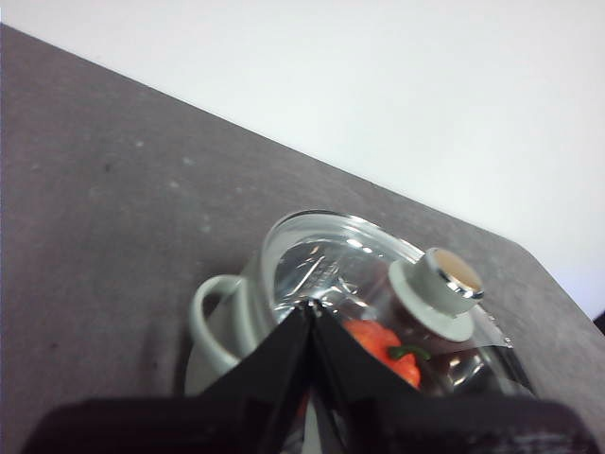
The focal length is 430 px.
Operator: What's the hand-relative offset to the pumpkin near (383, 345)?
[A] 5.8 centimeters to the left; 13.4 centimeters down; 17.0 centimeters forward [B] 5.8 centimeters to the right; 13.4 centimeters down; 17.0 centimeters forward [C] 5.8 centimeters to the left; 13.4 centimeters up; 17.0 centimeters forward [D] 5.8 centimeters to the right; 13.4 centimeters up; 17.0 centimeters forward
Robot: [B] 5.8 centimeters to the right; 13.4 centimeters down; 17.0 centimeters forward
Operator: Is the gap between the fingertips and the smooth knob near (440, 285) smaller than 10 centimeters?
[A] No [B] Yes
Robot: [A] No
